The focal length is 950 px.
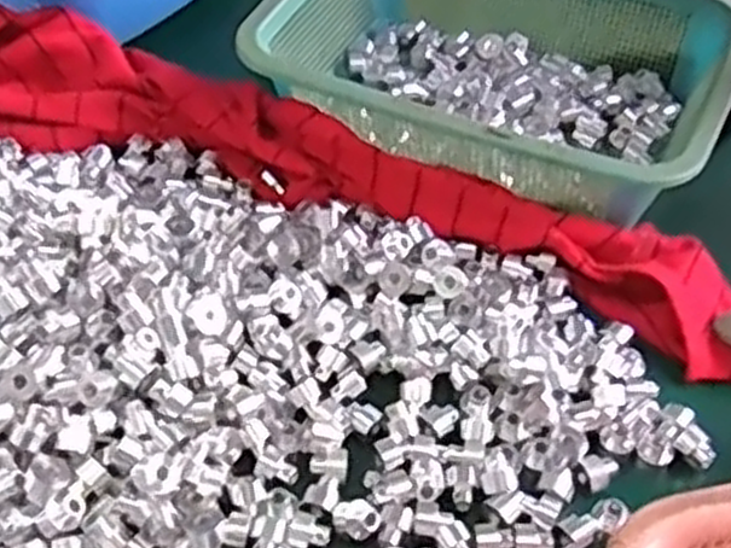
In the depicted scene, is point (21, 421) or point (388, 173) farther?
point (388, 173)

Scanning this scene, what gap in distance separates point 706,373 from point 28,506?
12.91 inches

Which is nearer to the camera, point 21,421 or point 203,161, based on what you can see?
point 21,421

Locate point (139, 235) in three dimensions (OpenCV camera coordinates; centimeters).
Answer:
(-11.3, -1.9, 48.2)

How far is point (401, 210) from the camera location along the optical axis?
53.0 cm

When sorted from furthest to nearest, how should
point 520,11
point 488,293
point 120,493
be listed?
point 520,11, point 488,293, point 120,493

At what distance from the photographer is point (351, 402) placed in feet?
1.501

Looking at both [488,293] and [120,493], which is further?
[488,293]

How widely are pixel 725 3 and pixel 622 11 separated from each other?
0.220ft

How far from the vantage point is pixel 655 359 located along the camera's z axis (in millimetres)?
484

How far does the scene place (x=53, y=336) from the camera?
1.452ft

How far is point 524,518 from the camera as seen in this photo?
41.5 centimetres

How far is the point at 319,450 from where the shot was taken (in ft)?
1.422

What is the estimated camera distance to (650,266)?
0.503m

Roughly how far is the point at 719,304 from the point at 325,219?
0.215 m

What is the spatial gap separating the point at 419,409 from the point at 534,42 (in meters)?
0.308

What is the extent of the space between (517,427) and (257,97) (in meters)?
0.247

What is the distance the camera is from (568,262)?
0.508m

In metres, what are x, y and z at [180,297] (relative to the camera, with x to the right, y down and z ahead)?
(-0.091, 0.012, 0.473)

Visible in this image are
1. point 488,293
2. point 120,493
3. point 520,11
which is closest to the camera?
point 120,493

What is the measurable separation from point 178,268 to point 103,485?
12.1 centimetres

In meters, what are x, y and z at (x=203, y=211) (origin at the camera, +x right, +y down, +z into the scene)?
(-0.088, -0.034, 0.522)

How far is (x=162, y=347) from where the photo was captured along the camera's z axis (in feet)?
1.484
